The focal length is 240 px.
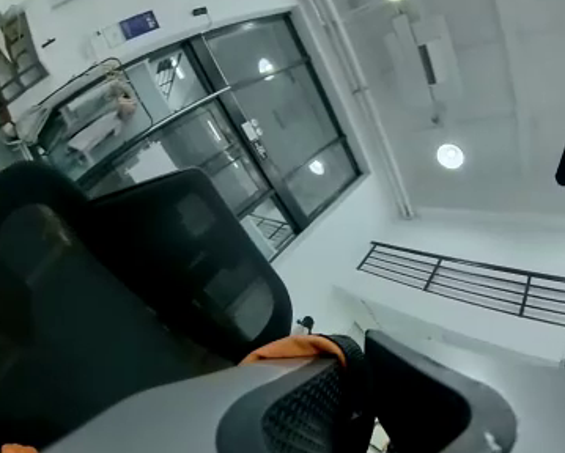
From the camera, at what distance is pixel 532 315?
1.903 m

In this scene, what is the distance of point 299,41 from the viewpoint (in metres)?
3.820

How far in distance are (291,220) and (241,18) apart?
343.2cm

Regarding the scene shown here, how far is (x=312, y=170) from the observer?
4.467 meters

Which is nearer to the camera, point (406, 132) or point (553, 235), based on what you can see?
point (553, 235)

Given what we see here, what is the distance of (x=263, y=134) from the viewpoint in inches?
152.23

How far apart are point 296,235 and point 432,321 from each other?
266.9cm

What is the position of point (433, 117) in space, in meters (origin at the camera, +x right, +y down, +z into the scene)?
(3.013, -2.336, 3.975)

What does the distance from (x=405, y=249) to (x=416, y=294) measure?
3.734ft

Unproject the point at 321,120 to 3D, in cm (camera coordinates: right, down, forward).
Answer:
(68.7, -208.7, 441.0)

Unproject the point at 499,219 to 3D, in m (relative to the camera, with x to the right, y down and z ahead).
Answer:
(4.009, -0.095, 3.253)

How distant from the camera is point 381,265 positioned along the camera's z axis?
432.8 cm

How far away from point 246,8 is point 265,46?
733 millimetres

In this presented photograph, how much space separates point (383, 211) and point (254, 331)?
512.6 cm

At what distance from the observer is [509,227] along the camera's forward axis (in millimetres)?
3061

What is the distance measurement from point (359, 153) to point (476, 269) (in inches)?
125.94

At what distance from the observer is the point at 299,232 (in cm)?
438.0

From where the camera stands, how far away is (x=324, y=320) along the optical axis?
4472 millimetres

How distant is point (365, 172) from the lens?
15.819 ft

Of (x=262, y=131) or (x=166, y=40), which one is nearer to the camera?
(x=166, y=40)
